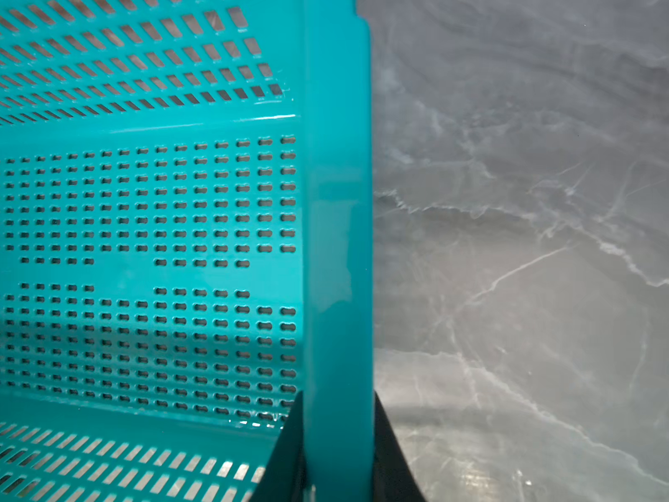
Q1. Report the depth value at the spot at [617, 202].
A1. The camera is 143 mm from the spot at [617, 202].

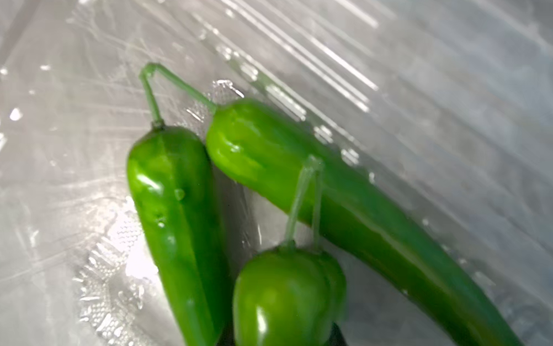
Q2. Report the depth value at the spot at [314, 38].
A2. The camera is 115 mm from the spot at [314, 38].

